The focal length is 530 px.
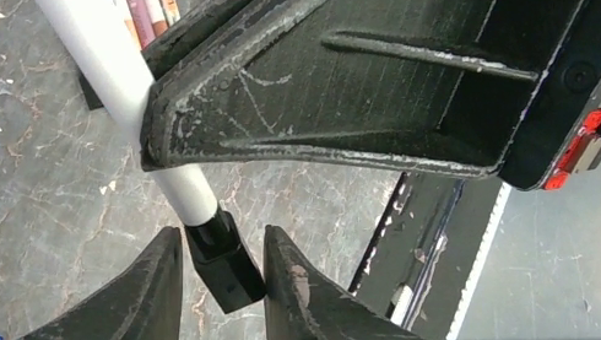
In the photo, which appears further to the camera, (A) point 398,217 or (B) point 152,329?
(A) point 398,217

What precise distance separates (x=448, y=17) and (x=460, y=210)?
444 millimetres

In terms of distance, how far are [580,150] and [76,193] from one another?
11.32 inches

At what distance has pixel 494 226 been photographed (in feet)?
1.848

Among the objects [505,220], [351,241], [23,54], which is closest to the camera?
[23,54]

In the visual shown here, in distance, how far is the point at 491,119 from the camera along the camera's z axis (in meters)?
0.121

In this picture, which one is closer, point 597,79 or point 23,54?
point 597,79

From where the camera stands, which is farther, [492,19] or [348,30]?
[492,19]

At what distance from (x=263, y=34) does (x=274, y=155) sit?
0.92 inches

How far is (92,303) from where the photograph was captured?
87 millimetres

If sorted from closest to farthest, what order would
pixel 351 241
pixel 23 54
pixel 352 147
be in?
pixel 352 147, pixel 23 54, pixel 351 241

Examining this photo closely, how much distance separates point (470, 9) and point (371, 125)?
3.2 cm

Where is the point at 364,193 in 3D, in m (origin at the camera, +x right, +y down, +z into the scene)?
(0.053, 0.020, 0.469)

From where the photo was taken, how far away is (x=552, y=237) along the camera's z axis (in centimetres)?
61.8

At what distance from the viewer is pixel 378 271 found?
46.8cm

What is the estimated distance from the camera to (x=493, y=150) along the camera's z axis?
0.402 ft

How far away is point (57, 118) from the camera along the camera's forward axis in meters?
0.322

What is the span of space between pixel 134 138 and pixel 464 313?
0.489m

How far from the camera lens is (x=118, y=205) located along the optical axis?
34.0cm

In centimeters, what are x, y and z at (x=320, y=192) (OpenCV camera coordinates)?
(1.5, 1.8, 44.0)

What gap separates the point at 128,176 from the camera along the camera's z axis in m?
0.346

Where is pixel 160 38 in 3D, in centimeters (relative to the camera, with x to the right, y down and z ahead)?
(-2.6, -2.4, 9.4)

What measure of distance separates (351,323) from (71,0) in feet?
0.205
